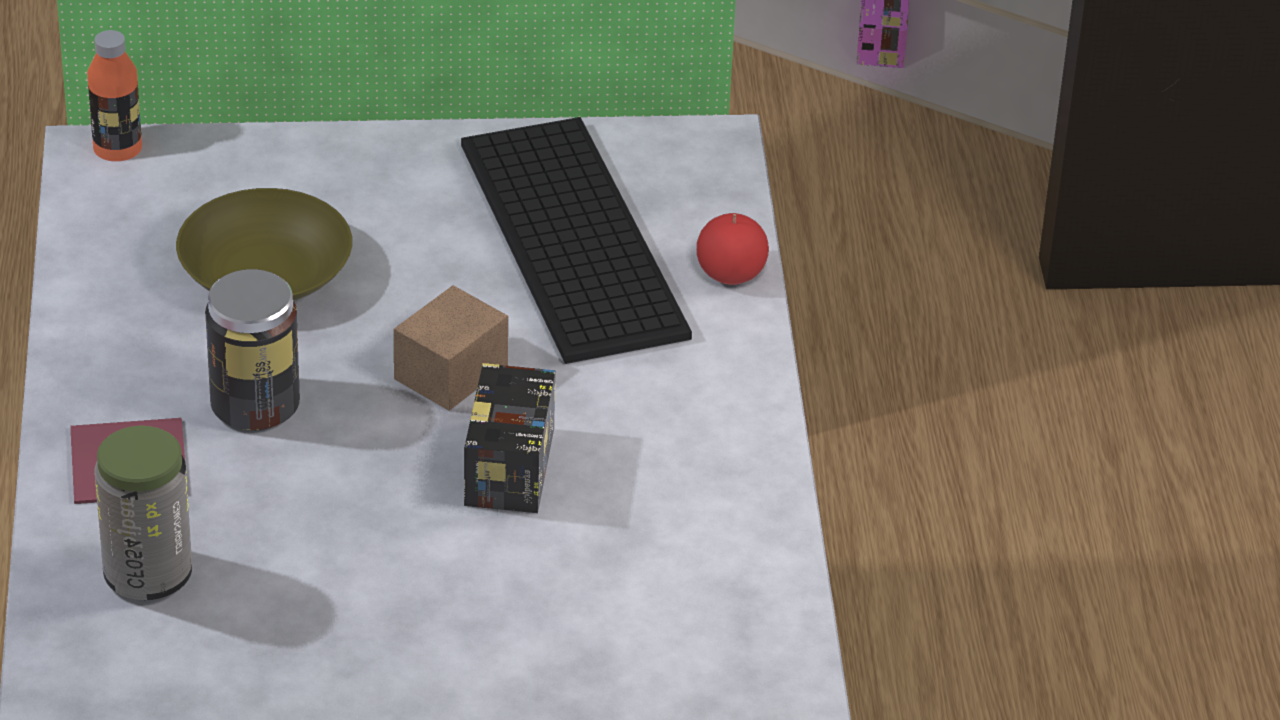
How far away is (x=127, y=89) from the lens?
12.560 ft

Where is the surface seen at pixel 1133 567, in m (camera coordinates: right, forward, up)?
(0.607, 4.650, -0.255)

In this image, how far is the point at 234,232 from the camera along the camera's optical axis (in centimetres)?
378.2

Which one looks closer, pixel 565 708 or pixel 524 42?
pixel 565 708

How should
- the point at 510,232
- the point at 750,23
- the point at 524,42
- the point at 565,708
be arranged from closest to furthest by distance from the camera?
the point at 565,708, the point at 510,232, the point at 524,42, the point at 750,23

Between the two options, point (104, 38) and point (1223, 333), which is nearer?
point (104, 38)

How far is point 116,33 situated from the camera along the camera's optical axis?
3.817 m

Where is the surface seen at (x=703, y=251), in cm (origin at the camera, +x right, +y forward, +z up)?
(6.3, 373.4, 10.7)

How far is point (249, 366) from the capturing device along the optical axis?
351.8 centimetres

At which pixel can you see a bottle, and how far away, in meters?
[114,100], 3.829 meters

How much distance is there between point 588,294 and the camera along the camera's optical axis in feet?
12.202

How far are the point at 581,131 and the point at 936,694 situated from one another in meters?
0.937

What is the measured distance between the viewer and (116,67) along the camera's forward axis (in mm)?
3814

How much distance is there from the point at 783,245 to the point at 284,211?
1.418m

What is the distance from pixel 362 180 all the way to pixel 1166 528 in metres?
1.316

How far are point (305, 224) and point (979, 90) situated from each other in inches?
70.44

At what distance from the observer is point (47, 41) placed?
17.696 ft

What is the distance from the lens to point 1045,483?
4.760 metres
